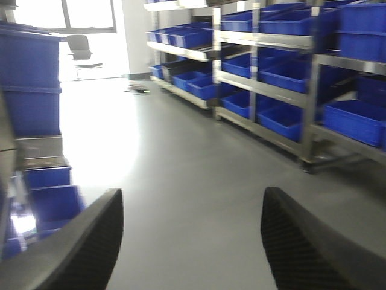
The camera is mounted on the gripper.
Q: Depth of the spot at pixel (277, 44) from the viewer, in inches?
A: I'd say 92.8 in.
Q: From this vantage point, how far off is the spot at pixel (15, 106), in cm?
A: That's 88.4 cm.
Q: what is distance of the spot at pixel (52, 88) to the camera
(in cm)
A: I'd estimate 91.2 cm.
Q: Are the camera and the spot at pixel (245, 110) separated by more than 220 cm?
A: Yes
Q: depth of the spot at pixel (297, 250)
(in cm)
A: 8.8 cm from the camera.
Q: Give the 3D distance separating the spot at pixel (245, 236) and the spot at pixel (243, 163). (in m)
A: 0.843 m
